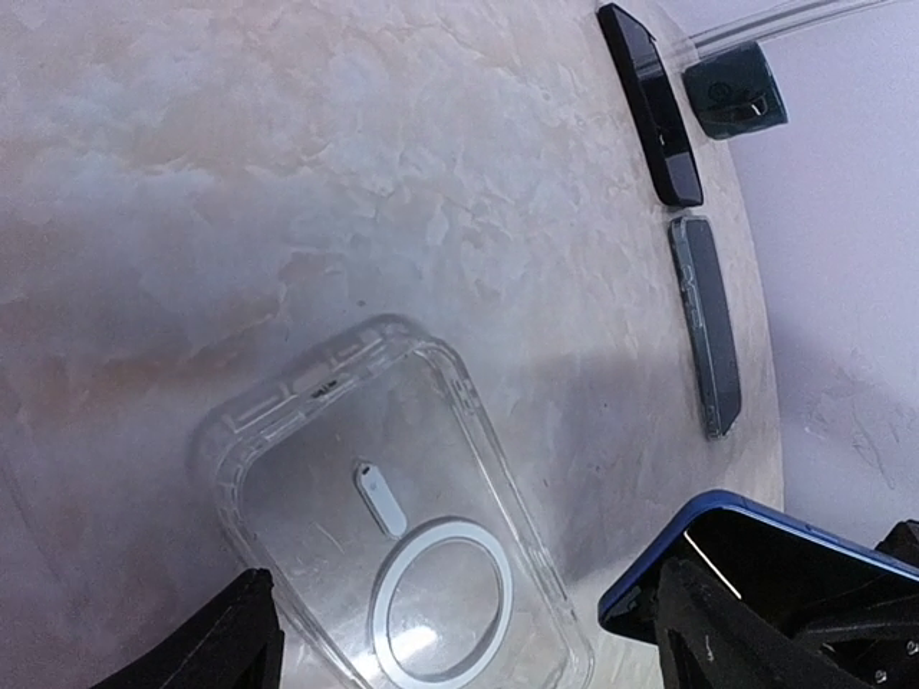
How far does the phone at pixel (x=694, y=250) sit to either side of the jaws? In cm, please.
Approximately 14.9 centimeters right.
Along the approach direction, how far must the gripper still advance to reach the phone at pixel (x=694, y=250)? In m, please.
The phone at pixel (x=694, y=250): 0.231 meters.
